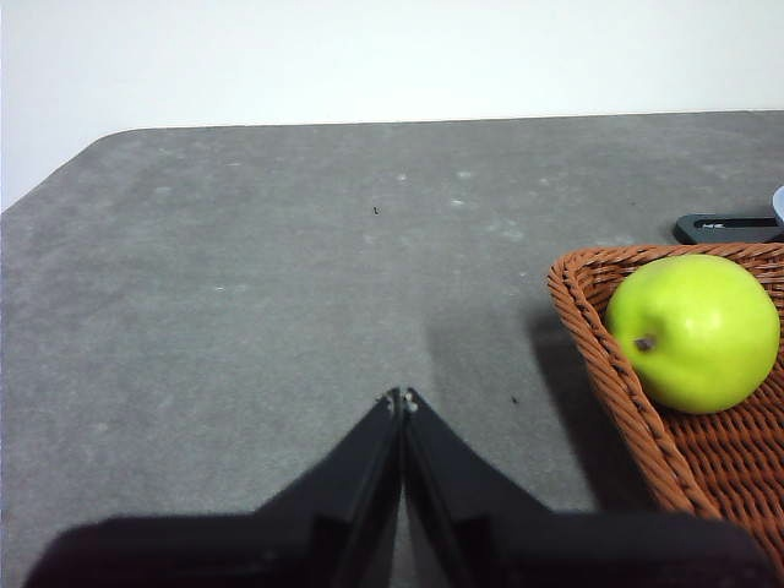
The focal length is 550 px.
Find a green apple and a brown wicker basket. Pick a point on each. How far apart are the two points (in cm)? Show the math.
Green apple: pixel (692, 321), depth ~ 23.1 cm
Brown wicker basket: pixel (712, 466), depth ~ 24.4 cm
Difference across the image ~ 6.6 cm
Depth difference = 24.4 - 23.1 = 1.3 cm
Distance = sqrt(difference across the image**2 + depth difference**2) = sqrt(6.6**2 + 1.3**2) = 6.7 cm
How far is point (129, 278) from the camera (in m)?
0.410
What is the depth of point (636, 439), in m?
0.193
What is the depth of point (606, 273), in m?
0.303
